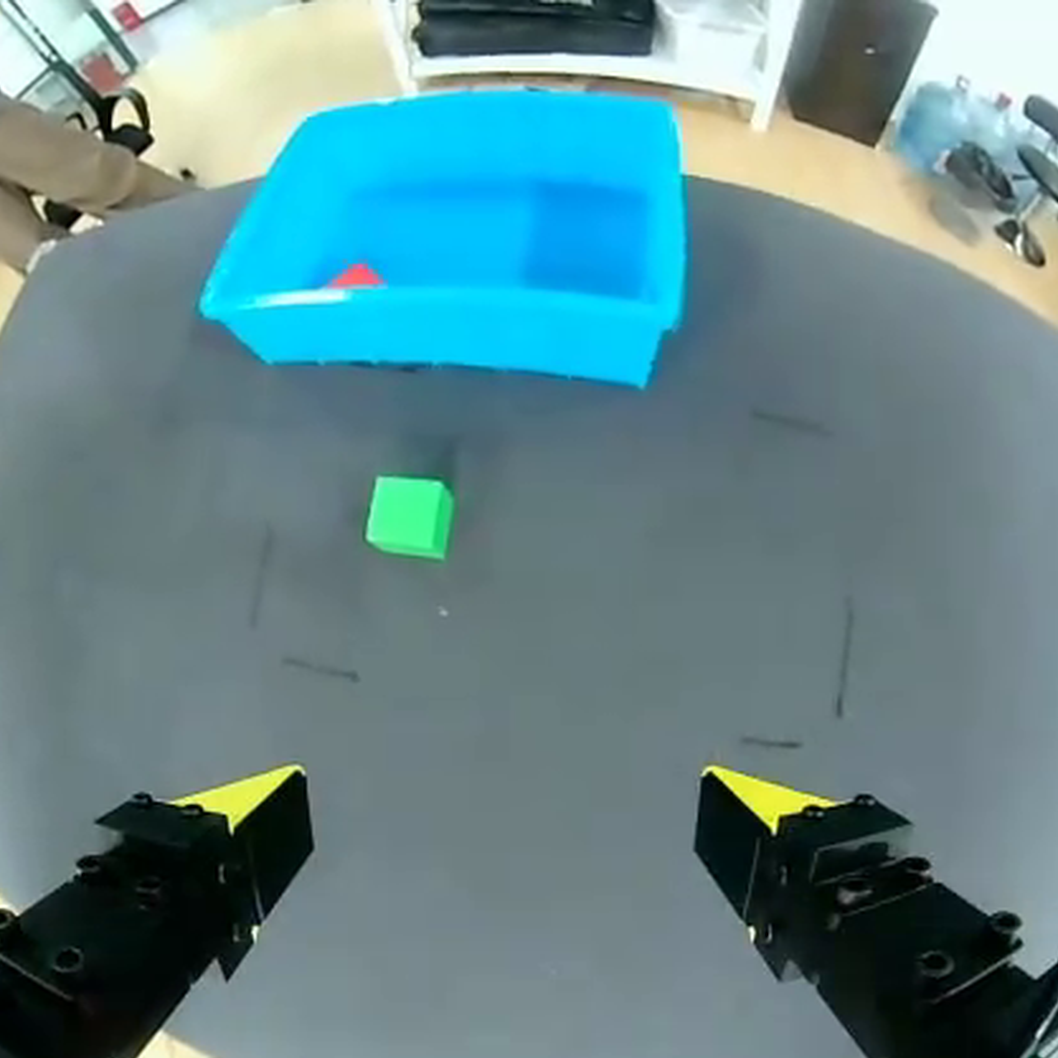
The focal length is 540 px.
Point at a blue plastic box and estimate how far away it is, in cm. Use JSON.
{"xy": [513, 216], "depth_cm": 26.8}
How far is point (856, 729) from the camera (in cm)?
22.6
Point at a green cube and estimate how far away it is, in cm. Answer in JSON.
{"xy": [412, 508], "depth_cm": 22.7}
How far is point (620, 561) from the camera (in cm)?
24.5
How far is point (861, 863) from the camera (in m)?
0.063
